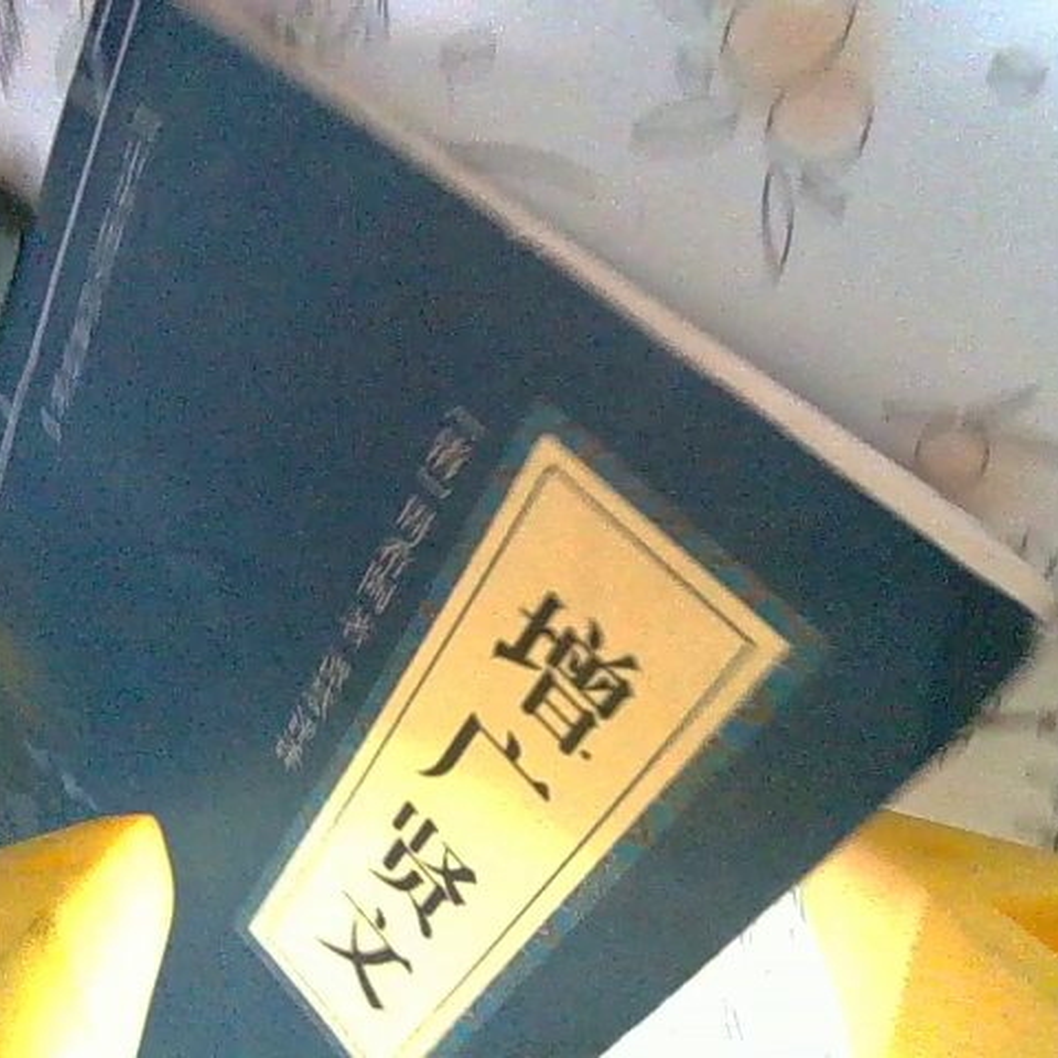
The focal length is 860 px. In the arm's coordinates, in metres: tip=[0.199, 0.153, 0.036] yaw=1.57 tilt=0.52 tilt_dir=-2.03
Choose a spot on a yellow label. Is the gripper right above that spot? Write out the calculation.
Yellow label: pixel (516, 750)
Going straight down, the gripper lands at: (509, 832)
Offset right in the image ≈ 0.001 m
Offset up in the image ≈ 0.010 m
Image right, in the arm's axes = (cos(yaw), sin(yaw)) = (cos(1.57), sin(1.57)) = (0.001, 1.000)
Image up, in the arm's axes = (-sin(yaw), cos(yaw)) = (-1.000, 0.001)
Move = offset right × image right + offset up × image up = 0.001 × (0.001, 1.000) + 0.010 × (-1.000, 0.001) = (-0.010, 0.001) m
New position = tip + move = (0.199, 0.153) + (-0.010, 0.001) = (0.189, 0.154) m
Distance to move = √((-0.010)² + 0.001²) = 0.010 m
Lined up (within 0.02 m)? 0.010 < 0.02, so yes
